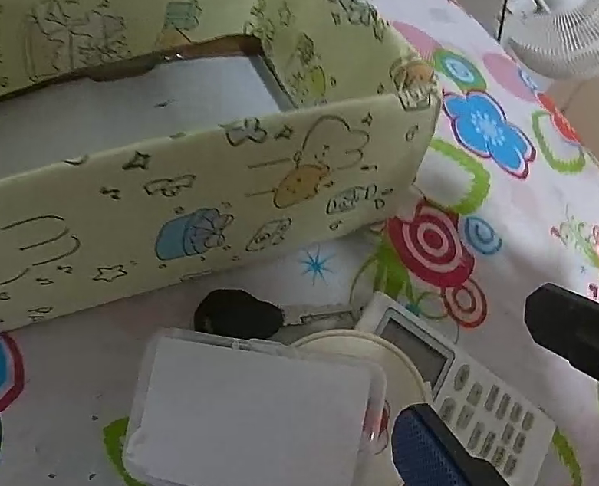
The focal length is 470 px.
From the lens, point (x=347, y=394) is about 14.9 centimetres away.
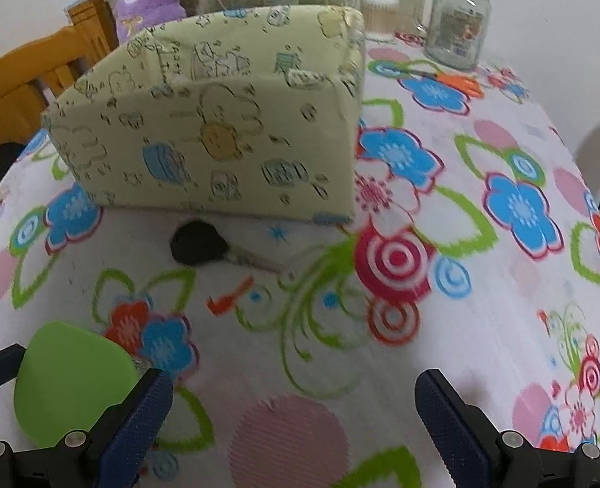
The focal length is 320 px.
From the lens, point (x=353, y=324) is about 16.3 centimetres away.
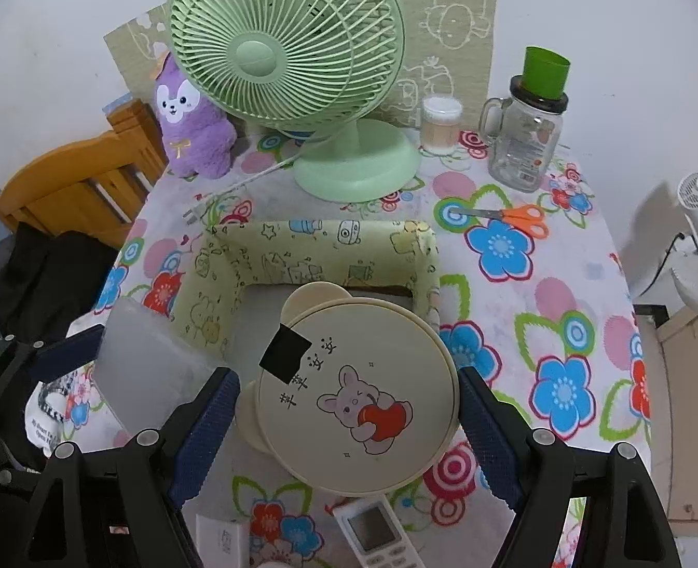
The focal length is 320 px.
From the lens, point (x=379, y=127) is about 42.3 centimetres away.
